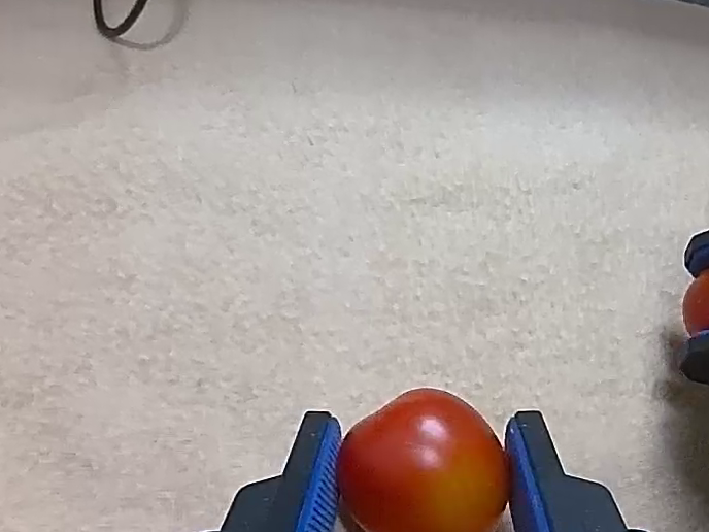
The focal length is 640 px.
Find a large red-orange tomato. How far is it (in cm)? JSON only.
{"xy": [424, 474], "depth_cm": 10.6}
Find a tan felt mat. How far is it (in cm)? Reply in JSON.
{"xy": [128, 242], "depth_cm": 15.2}
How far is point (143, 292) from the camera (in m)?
0.144
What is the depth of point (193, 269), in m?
0.151
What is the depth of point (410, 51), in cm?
22.2
